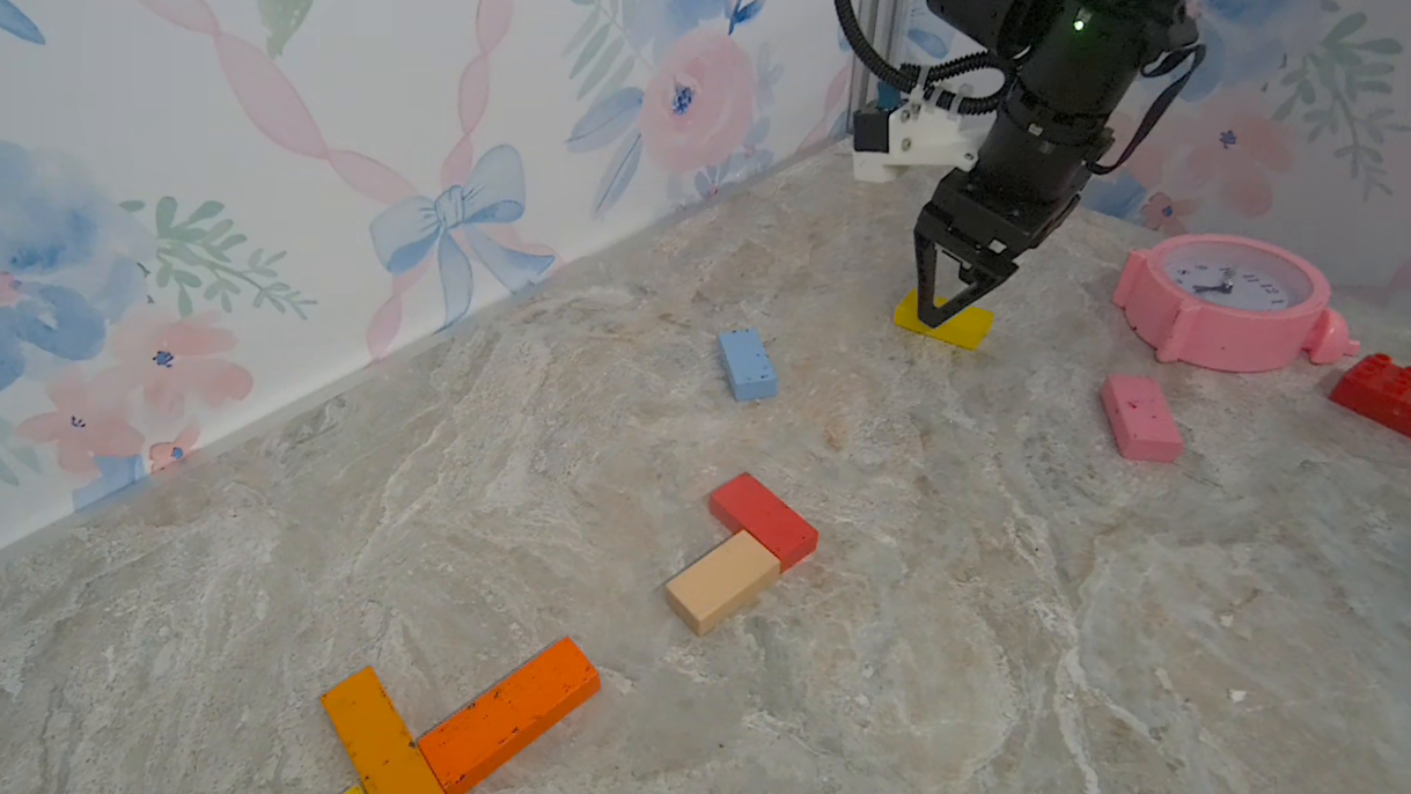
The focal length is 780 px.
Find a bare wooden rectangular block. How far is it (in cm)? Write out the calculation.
Pixel: (735, 570)
Edges: (678, 614), (768, 549)
Apparent size = √((768 − 678)² + (614 − 549)²) = 111 px
True size ≈ 6.2 cm
Distance from the camera = focal length × true size / apparent size = 780 × 6.2 / 111 = 43.6 cm
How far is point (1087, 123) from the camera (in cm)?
43.4
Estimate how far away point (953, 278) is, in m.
0.550
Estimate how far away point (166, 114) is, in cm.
48.2
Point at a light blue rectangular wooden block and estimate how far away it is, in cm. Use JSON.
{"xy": [750, 372], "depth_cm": 54.5}
